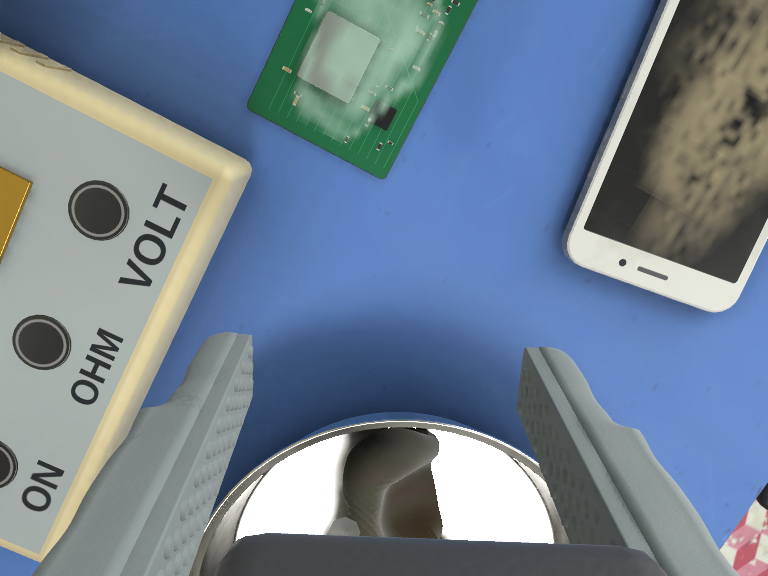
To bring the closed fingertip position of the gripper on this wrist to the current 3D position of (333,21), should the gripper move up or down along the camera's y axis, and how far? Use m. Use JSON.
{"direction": "up", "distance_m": 0.110}

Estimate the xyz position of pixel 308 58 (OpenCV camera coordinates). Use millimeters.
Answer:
(-26, -78, 234)

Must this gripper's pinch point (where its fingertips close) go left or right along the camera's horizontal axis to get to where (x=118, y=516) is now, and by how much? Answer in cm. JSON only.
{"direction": "left", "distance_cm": 3.8}

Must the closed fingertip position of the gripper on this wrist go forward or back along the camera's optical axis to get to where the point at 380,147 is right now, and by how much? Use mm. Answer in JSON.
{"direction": "forward", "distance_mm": 76}

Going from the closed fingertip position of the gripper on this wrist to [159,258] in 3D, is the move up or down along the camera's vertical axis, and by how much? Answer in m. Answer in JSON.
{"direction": "up", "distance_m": 0.029}

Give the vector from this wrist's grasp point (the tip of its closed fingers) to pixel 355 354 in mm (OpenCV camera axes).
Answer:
(-12, 5, 96)

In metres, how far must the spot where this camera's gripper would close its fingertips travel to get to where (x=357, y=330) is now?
0.095

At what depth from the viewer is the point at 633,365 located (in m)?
0.267

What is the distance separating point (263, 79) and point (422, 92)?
0.055 metres

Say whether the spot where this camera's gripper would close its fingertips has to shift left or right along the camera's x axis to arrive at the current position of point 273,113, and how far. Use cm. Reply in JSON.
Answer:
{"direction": "left", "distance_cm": 3.9}

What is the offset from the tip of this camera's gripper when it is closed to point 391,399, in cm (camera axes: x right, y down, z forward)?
(0.2, 2.3, 10.1)

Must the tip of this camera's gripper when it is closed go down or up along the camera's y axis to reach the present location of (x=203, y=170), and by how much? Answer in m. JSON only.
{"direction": "up", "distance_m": 0.055}

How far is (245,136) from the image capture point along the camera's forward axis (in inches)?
9.60

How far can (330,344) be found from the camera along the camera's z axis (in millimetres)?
262

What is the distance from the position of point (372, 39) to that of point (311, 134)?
0.038 metres

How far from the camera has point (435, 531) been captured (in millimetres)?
259

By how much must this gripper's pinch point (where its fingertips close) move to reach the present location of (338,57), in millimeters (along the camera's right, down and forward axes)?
(-16, -99, 67)

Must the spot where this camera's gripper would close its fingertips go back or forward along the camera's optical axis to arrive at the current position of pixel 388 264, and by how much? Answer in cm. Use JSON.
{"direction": "forward", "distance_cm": 8.8}

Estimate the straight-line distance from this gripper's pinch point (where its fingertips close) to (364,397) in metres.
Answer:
0.103

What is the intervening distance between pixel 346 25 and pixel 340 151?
0.138 feet
